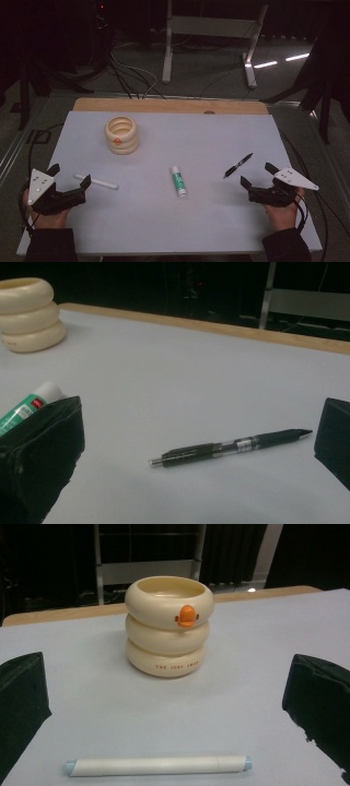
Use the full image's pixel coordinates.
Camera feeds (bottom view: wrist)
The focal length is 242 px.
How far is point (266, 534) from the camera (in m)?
2.45
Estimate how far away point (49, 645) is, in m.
0.35
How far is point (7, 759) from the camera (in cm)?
6.6
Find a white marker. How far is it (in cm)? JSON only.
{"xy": [158, 765], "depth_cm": 19.6}
